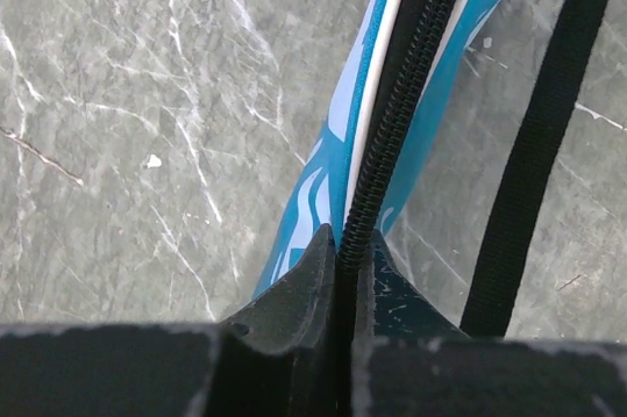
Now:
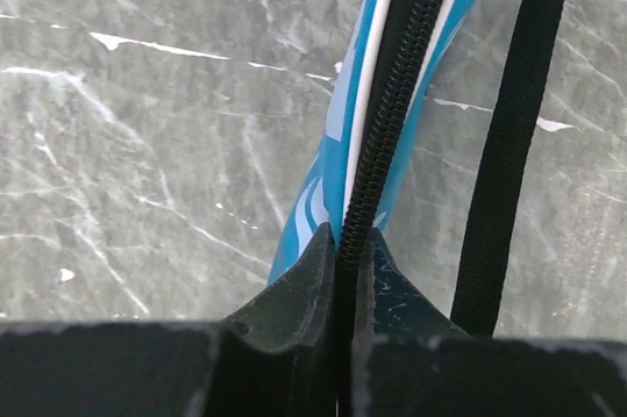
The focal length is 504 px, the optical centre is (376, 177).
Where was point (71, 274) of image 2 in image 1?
[159, 162]
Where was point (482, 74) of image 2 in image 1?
[623, 89]
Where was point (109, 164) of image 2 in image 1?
[232, 68]
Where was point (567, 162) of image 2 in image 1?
out of view
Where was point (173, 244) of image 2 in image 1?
[268, 163]
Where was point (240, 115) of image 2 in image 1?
hidden
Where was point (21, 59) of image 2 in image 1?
out of view
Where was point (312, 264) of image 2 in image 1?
on the gripper
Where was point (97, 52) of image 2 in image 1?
out of view
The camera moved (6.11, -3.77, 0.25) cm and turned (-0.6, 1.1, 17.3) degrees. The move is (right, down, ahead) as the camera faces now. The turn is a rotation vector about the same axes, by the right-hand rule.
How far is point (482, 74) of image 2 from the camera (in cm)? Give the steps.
Match in image 1: (623, 89)
Lens distortion: small
With the camera's turn undone = (623, 89) rotated by (0.6, -1.1, -17.3) degrees = (574, 17)
Shift in x = 574 - 482 = 92 px
Pixels from centre = 574 - 376 = 198 px
Depth = (focal length · move right - pixels from centre · move ahead) / shift = (504 · 6.11 - 198 · 0.25) / 92 = (3079.44 - 49.5) / 92 = 3029.94 / 92 = 32.9 cm
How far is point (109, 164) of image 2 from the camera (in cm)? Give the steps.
Match in image 1: (232, 68)
Lens distortion: small
With the camera's turn undone = (232, 68) rotated by (0.6, -1.1, -17.3) degrees = (194, 111)
Shift in x = 194 - 109 = 85 px
Pixels from centre = 194 - 376 = -182 px
Depth = (focal length · move right - pixels from centre · move ahead) / shift = (504 · 6.11 - (-182) · 0.25) / 85 = (3079.44 - (-45.5)) / 85 = 3124.94 / 85 = 36.8 cm
